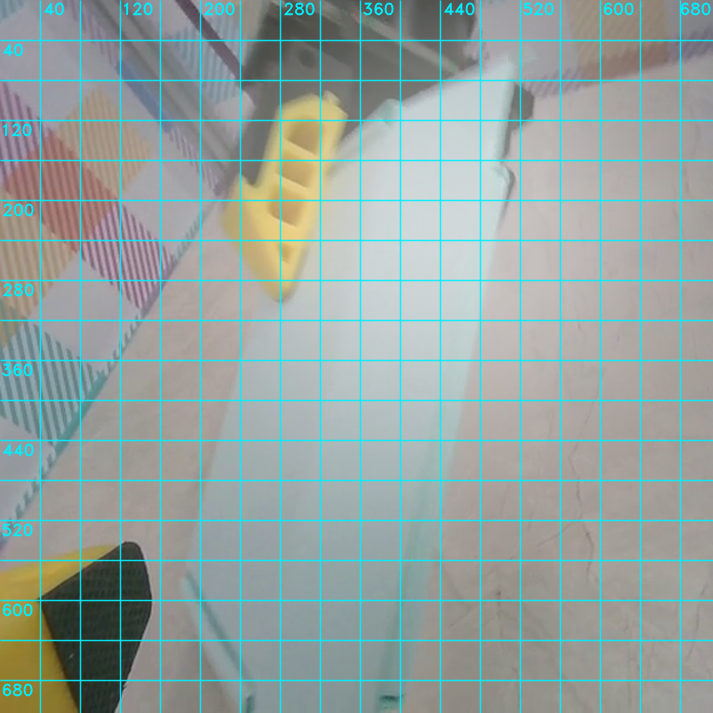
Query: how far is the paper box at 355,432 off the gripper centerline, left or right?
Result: left by 1.7 cm
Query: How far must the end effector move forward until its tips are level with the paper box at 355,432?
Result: 4.3 cm
